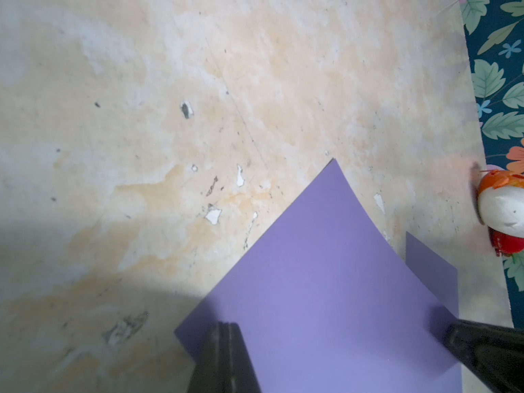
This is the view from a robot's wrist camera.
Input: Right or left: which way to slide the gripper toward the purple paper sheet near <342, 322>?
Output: I'd say right.
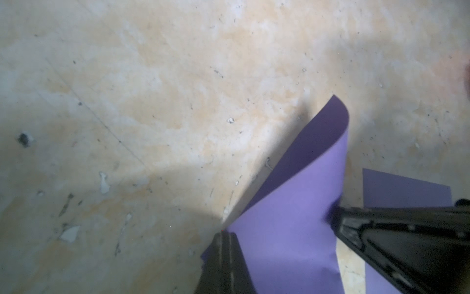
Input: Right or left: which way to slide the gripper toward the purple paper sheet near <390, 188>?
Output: I'd say right.
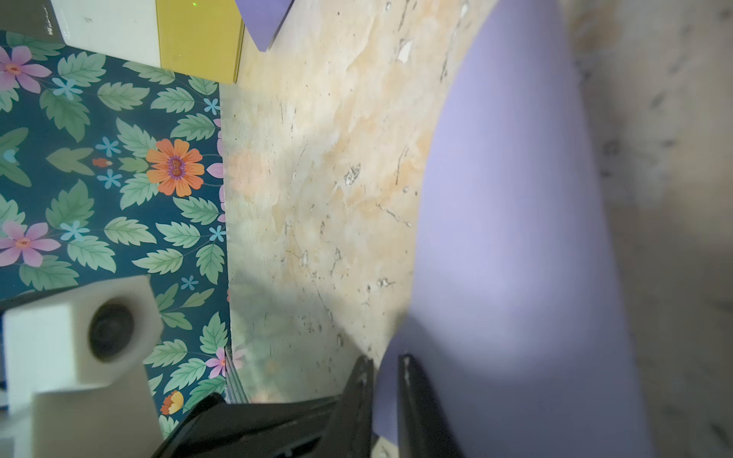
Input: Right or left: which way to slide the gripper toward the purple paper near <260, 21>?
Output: I'd say left.
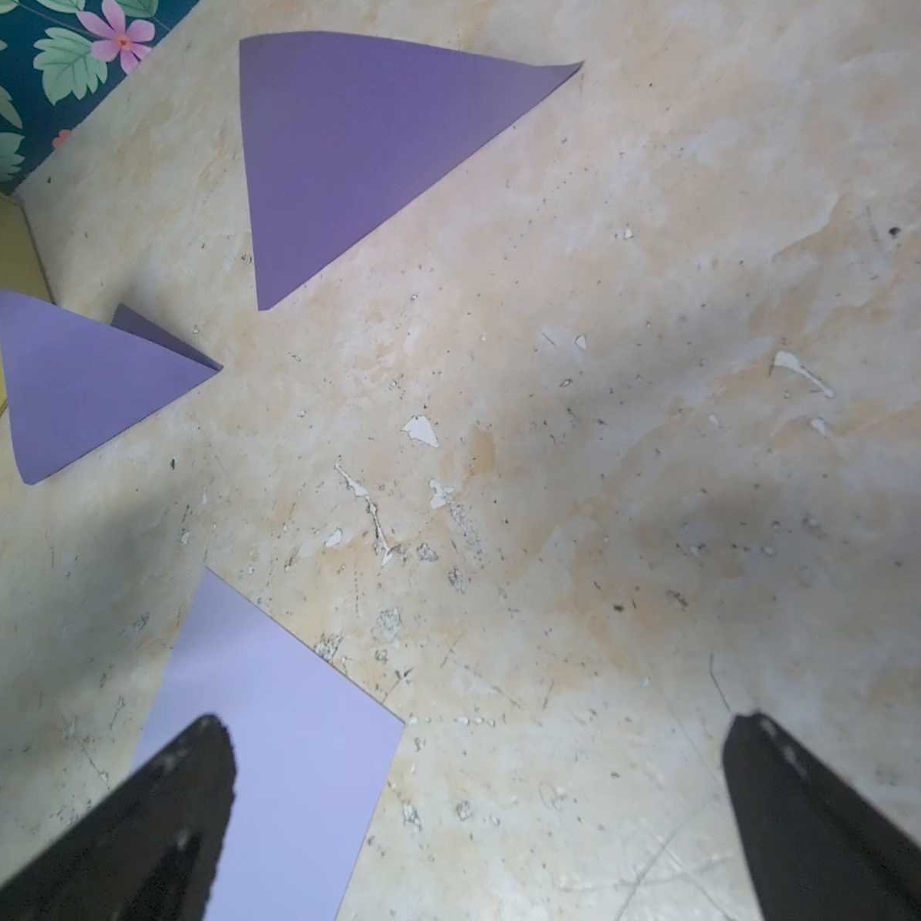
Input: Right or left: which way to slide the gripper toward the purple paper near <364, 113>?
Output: I'd say left.
